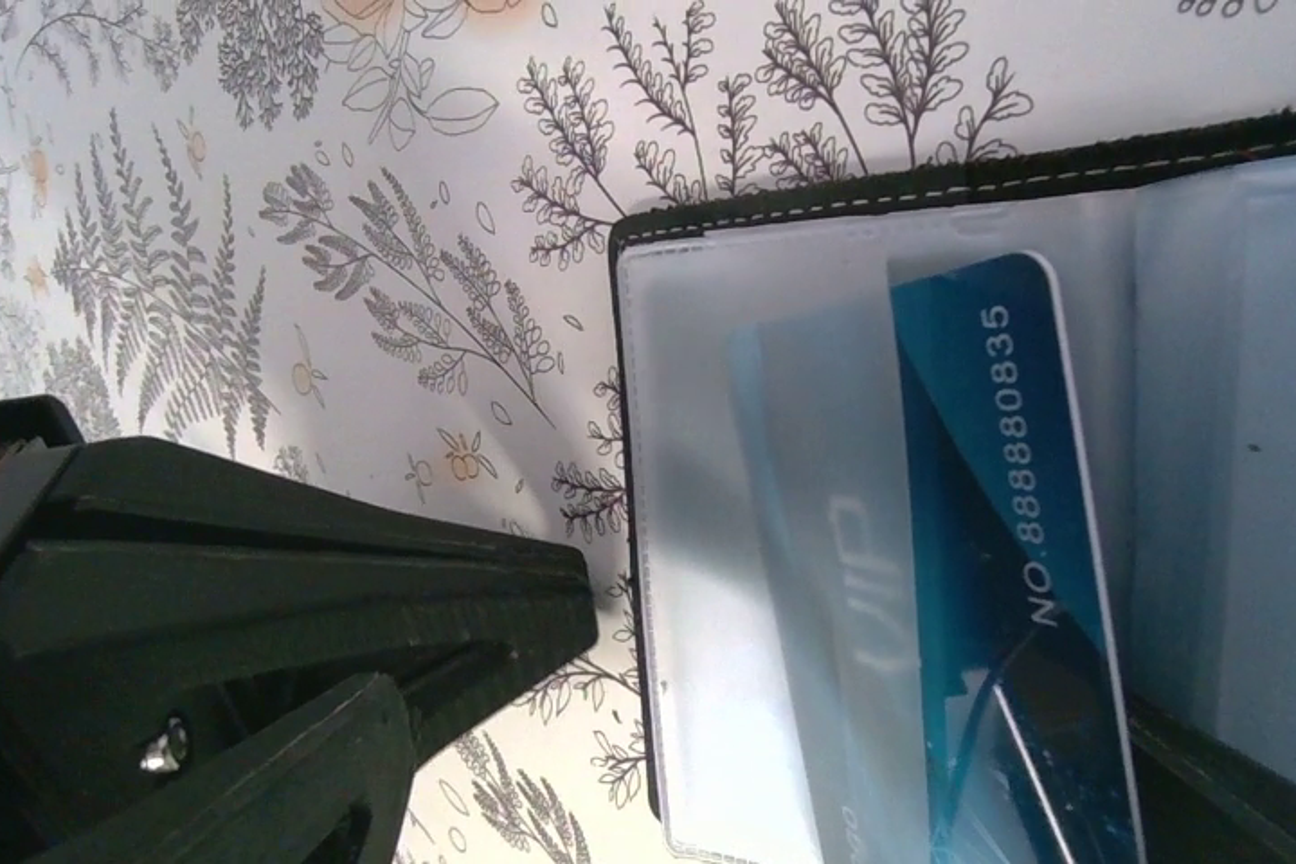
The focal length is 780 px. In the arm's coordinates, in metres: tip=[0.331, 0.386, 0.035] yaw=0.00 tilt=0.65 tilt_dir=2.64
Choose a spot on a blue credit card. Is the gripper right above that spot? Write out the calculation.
Blue credit card: at (1012, 452)
Spot straight below the gripper: (787, 672)
Gap right in the picture ≈ 0.031 m
Gap up in the picture ≈ 0.034 m
Picture right, in the arm's axes = (cos(yaw), sin(yaw)) = (cos(0.00), sin(0.00)) = (1.000, 0.000)
Picture up, in the arm's axes = (-sin(yaw), cos(yaw)) = (0.000, 1.000)
Move = gap right × picture right + gap up × picture up = 0.031 × (1.000, 0.000) + 0.034 × (0.000, 1.000) = (0.031, 0.034) m
Goal = tip + move = (0.331, 0.386) + (0.031, 0.034) = (0.362, 0.420) m
Length of the move = √(0.031² + 0.034²) = 0.046 m
Lined up (within 0.02 m)? 0.046 ≥ 0.02, so no
